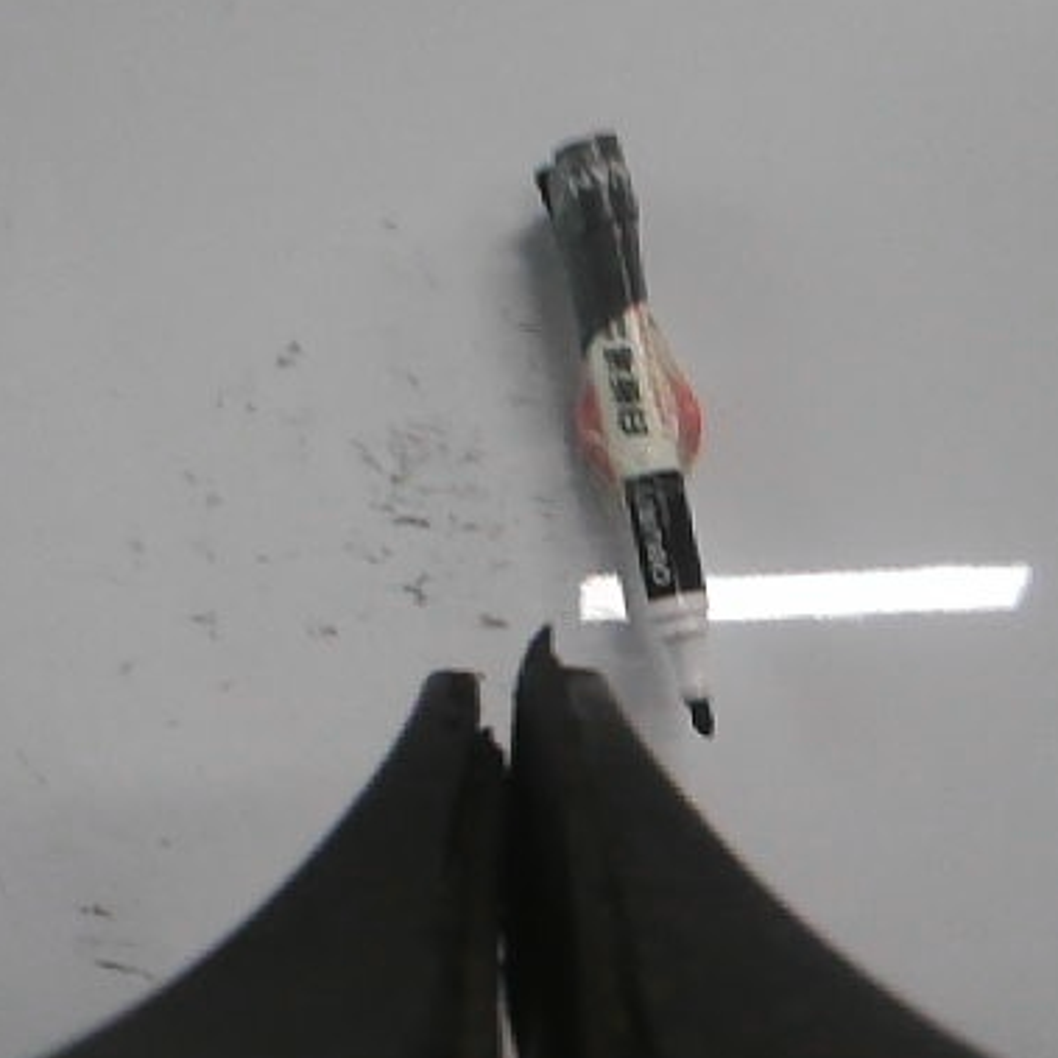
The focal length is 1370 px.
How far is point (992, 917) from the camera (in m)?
0.319
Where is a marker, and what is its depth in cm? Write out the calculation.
Position in the image: (640, 422)
Endpoints: (558, 152), (705, 644)
Size in the image = √((705 − 558)² + (644 − 152)²) = 513 px
Physical size ≈ 11.9 cm
Depth = focal length × physical size ÷ size in the image = 1370 × 11.9 ÷ 513 = 31.8 cm
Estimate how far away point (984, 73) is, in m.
0.350
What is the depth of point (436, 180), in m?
0.346
